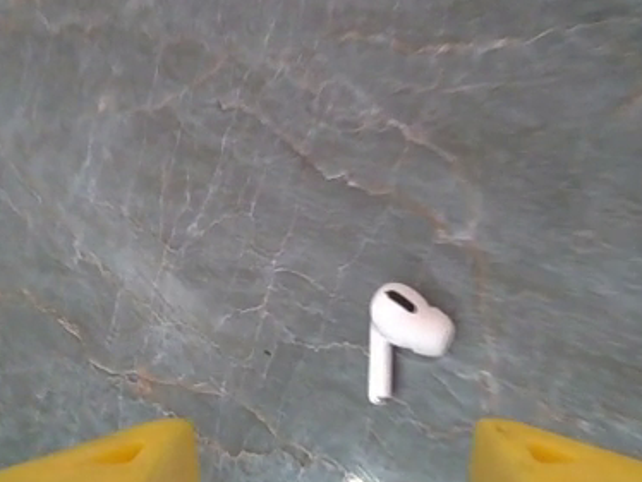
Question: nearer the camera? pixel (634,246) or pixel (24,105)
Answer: pixel (634,246)

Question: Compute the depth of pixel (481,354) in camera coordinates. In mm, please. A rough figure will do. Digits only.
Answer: 176

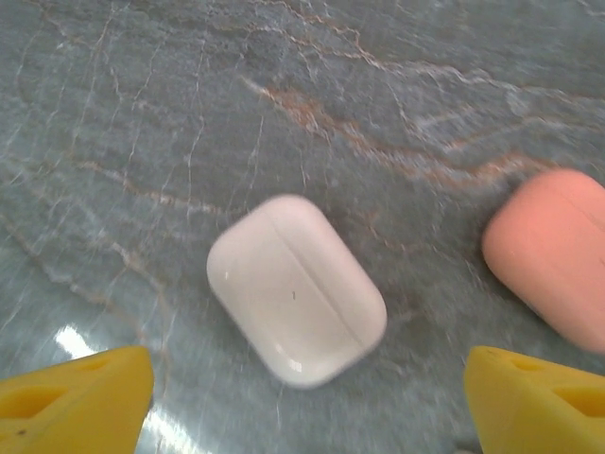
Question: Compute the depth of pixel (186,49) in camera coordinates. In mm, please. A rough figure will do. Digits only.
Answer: 139

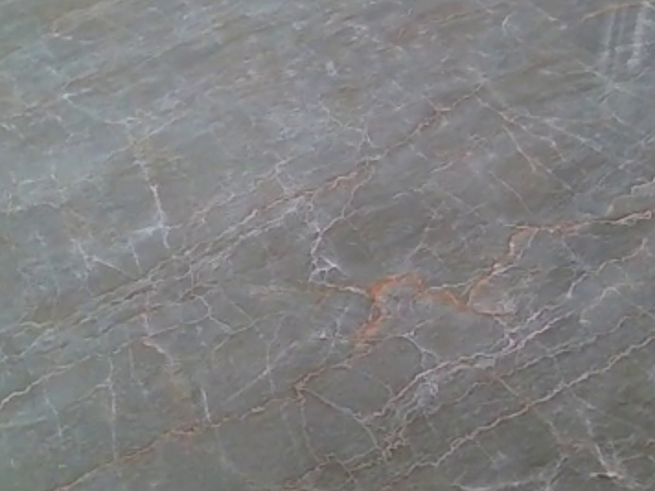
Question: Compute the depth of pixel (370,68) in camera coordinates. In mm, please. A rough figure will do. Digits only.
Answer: 296

